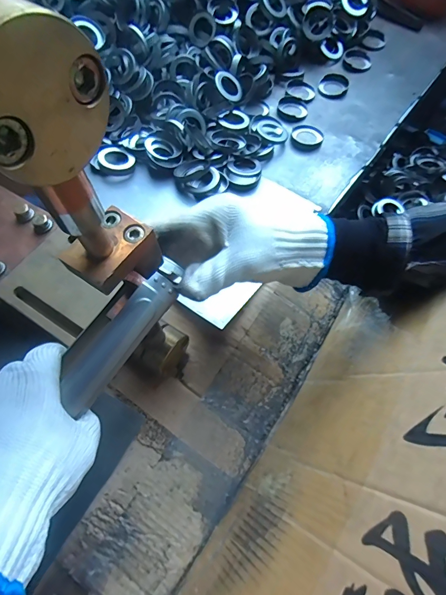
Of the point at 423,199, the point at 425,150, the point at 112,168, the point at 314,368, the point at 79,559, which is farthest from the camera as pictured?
the point at 425,150

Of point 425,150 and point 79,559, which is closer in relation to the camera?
point 79,559

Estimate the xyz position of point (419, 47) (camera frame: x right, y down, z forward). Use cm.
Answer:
(37.5, -47.6, 66.5)

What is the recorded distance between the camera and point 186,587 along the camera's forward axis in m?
0.317

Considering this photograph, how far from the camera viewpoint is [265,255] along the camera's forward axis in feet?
0.947

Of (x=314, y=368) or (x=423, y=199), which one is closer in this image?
(x=314, y=368)

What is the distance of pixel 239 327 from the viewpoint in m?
0.418

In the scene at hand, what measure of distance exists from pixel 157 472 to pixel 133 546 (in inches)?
2.53

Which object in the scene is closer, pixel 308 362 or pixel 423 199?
pixel 308 362

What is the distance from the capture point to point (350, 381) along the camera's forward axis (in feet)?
1.102

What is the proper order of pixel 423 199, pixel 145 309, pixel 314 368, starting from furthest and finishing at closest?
pixel 423 199
pixel 314 368
pixel 145 309

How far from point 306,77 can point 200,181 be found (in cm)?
32.7

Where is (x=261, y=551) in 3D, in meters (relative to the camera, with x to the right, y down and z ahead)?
(0.030, 0.198, 0.273)

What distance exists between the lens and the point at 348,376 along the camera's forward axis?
34.4 centimetres

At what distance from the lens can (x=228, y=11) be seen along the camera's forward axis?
24.41 inches

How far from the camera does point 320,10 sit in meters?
0.635

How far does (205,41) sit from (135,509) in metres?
0.711

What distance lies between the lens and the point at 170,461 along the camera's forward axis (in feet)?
1.174

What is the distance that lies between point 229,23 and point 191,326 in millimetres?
555

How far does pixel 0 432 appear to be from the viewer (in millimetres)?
195

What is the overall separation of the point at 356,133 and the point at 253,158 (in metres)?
0.188

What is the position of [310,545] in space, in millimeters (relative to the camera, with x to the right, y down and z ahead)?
(60, 170, 240)

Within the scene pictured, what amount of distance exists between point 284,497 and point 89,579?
0.620 feet
